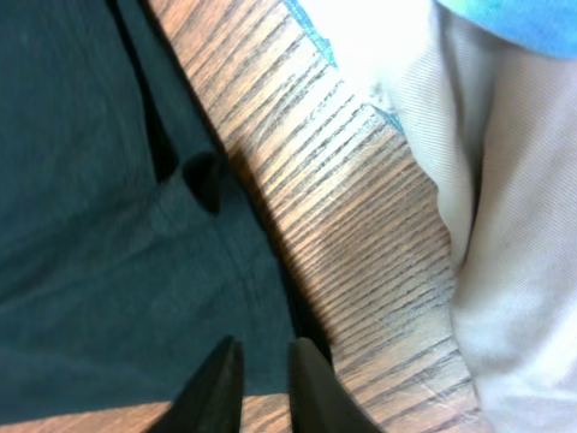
Length of the straight line joining point (158,152) and point (101,112)?
[A] 29 mm
[B] 15 mm
[C] 53 mm
A

Depth estimate for point (43,96), please.
[A] 371 mm
[B] 579 mm
[C] 238 mm
[D] 152 mm
D

What's the z-distance of point (158,152) from the camera?
[A] 98 mm
[B] 65 mm
[C] 145 mm
C

